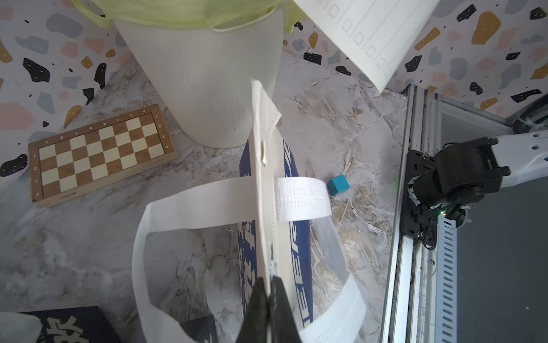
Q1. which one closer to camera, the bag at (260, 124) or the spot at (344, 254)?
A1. bag at (260, 124)

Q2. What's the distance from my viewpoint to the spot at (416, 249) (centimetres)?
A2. 38.8

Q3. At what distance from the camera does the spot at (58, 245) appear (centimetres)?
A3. 33.2

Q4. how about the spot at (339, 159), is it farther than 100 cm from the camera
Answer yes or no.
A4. no

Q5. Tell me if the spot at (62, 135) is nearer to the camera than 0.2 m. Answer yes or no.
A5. no

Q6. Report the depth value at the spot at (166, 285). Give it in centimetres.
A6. 32.5

